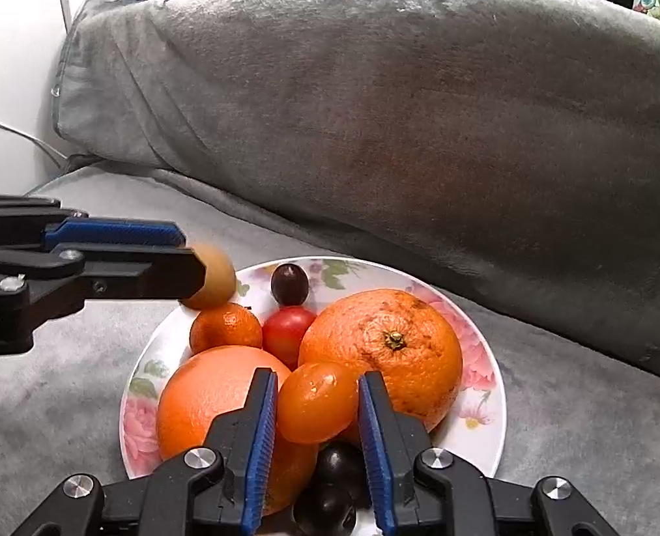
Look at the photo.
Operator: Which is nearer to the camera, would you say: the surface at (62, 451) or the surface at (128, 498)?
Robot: surface at (128, 498)
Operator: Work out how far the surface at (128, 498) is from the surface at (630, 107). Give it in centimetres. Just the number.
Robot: 23
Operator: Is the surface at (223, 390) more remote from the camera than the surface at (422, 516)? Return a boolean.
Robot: True
